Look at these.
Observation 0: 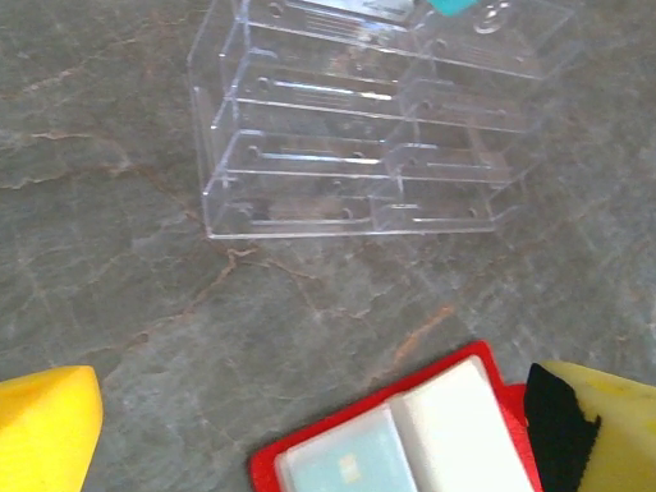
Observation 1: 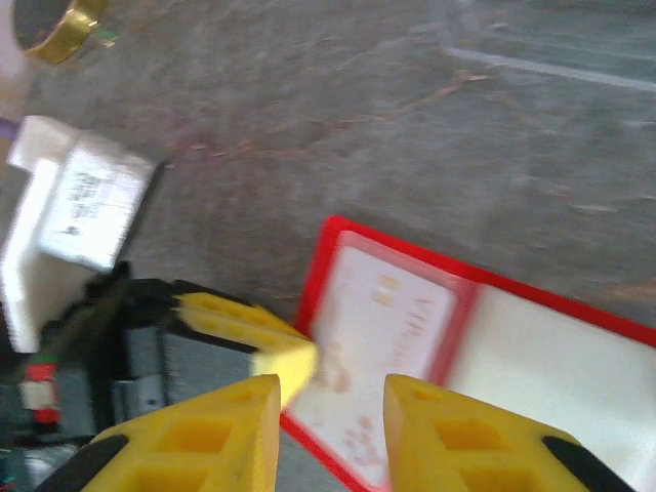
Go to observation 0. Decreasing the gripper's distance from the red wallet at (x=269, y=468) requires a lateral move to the left.
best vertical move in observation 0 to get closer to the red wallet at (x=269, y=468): down
